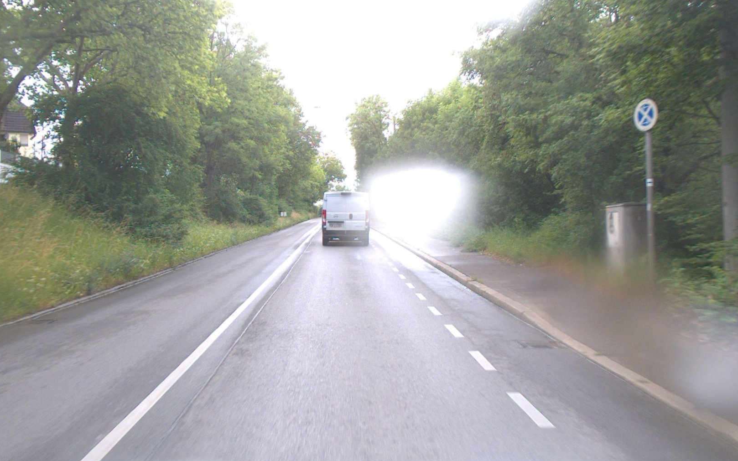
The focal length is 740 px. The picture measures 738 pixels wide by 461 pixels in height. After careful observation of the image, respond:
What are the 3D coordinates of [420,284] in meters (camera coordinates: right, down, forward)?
(1.17, 1.15, 16.58)

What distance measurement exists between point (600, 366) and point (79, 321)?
7735mm

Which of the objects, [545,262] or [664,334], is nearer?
[664,334]

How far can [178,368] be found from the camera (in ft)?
24.3

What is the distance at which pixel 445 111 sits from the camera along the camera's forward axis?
1511 inches

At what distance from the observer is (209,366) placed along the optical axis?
7.60m

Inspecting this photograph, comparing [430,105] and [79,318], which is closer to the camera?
[79,318]

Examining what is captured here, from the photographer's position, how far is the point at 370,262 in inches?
878

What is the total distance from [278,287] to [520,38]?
7913 mm

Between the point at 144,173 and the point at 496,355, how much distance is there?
749 inches

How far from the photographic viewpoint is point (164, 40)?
2358cm

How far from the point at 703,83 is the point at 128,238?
51.8 ft

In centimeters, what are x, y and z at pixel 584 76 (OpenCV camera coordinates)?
(468, -318, 1596)

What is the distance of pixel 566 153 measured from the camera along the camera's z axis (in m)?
15.2

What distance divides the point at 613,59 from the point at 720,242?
3.23 metres

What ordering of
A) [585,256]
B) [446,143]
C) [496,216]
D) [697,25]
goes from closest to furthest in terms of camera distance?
[697,25], [585,256], [496,216], [446,143]

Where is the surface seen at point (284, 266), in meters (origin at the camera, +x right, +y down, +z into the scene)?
(-2.42, 0.98, 21.20)

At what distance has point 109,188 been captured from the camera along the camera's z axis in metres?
24.3

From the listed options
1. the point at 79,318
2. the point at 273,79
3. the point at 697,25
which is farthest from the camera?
the point at 273,79

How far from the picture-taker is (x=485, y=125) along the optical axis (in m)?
28.7

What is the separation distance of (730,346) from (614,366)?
1.62 m

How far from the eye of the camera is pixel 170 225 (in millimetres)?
24295

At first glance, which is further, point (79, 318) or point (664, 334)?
point (79, 318)
